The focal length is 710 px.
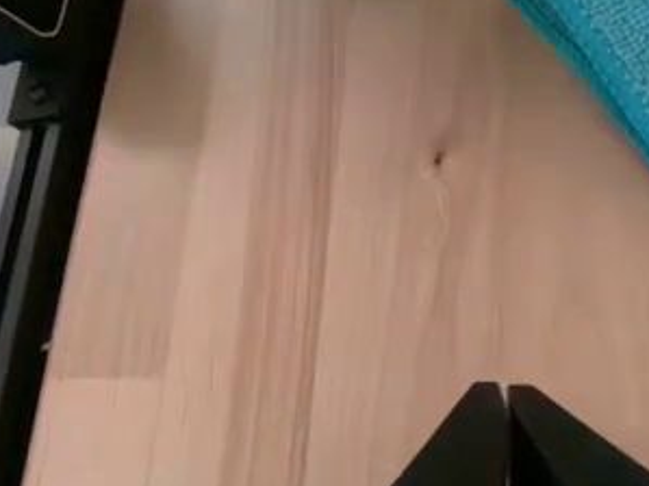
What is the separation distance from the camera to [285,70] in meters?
0.215

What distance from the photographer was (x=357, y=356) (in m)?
0.170

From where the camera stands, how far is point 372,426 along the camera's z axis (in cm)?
16.2

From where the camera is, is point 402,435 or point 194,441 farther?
point 194,441

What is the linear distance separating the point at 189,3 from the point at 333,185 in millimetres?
95

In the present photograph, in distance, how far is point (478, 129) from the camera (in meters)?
0.174

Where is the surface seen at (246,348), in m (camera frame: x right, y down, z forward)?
(-0.019, 0.027, 0.188)

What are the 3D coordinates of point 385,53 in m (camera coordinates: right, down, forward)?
(0.017, -0.052, 0.198)

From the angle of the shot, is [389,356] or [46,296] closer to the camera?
[389,356]

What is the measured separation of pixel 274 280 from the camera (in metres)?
0.190

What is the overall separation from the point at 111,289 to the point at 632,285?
14.9cm

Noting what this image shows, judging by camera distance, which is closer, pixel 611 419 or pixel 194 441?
pixel 611 419

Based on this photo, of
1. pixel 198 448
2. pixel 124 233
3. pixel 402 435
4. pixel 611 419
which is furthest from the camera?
pixel 124 233

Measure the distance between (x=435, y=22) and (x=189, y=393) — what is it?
0.118 metres

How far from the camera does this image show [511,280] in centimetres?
15.6

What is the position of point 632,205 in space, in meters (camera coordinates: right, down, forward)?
(0.067, -0.009, 0.147)

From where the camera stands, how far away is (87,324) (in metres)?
0.221

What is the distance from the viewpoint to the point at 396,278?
0.172m

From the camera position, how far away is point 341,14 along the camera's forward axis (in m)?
0.211

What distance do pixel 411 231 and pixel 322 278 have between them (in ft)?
0.086

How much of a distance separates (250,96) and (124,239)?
5.7cm

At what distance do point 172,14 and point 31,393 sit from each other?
12.8cm

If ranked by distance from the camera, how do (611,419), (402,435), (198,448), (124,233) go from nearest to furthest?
(611,419) → (402,435) → (198,448) → (124,233)
